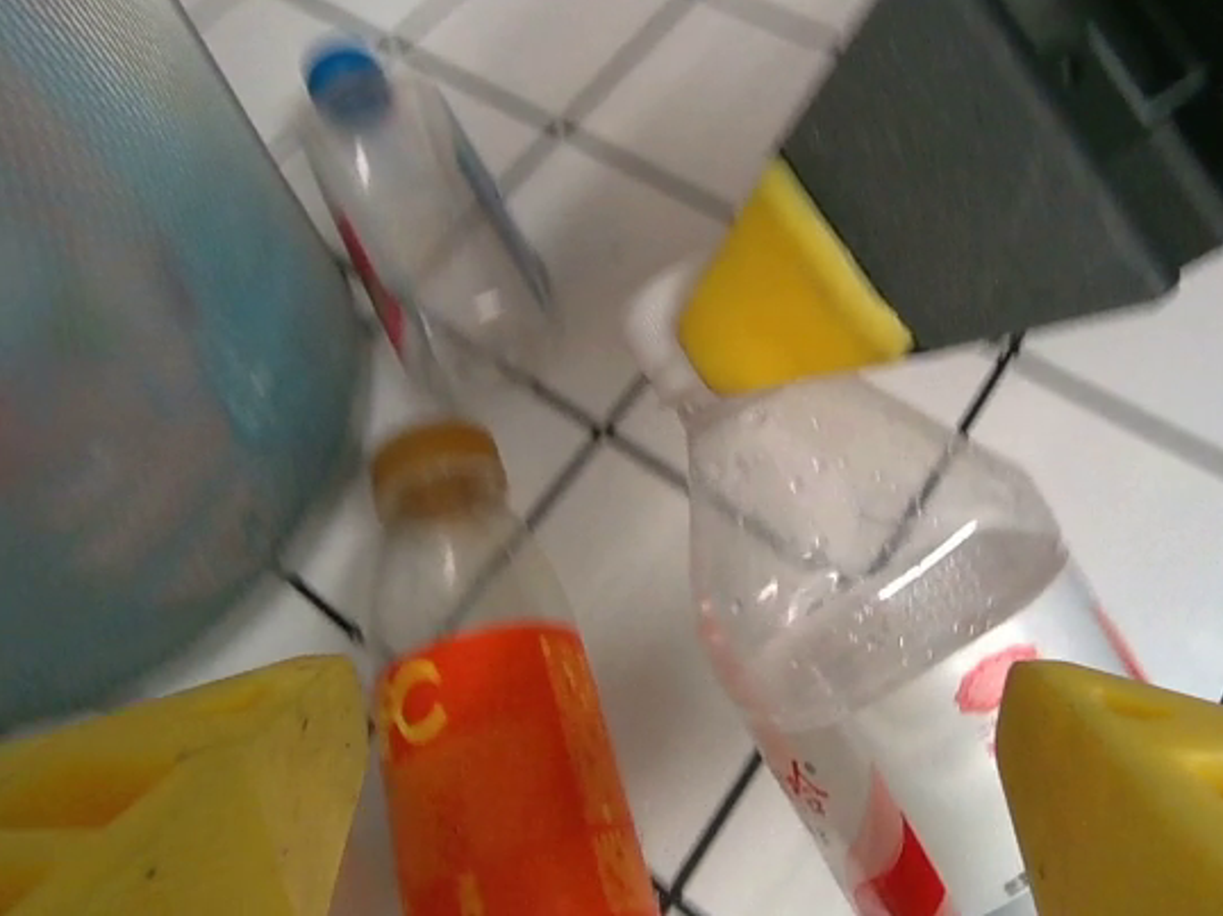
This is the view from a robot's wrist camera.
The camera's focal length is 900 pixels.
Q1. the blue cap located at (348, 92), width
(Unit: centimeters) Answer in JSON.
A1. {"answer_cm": 3.0}

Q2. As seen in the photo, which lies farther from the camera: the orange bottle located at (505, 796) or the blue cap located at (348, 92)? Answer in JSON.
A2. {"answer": "blue cap"}

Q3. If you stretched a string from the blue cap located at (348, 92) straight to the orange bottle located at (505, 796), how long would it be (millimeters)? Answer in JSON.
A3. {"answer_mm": 264}

